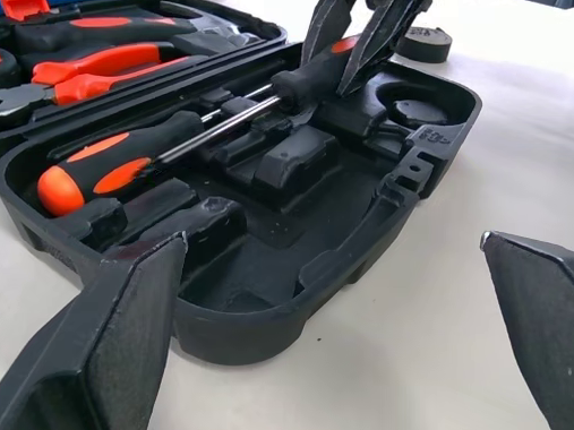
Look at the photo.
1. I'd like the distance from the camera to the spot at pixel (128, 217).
18.2 cm
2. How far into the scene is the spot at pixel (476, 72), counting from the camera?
40.0 cm
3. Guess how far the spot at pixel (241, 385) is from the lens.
14.6 cm
